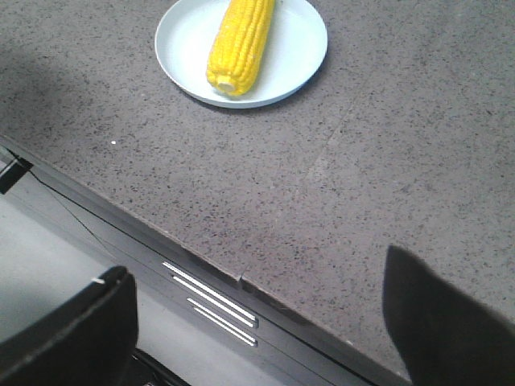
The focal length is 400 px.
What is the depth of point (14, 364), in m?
0.07
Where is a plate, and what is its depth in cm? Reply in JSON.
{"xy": [187, 31], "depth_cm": 45.3}
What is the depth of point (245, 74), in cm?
37.9
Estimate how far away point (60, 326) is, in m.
0.08
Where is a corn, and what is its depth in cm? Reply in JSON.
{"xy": [240, 42], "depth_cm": 38.2}
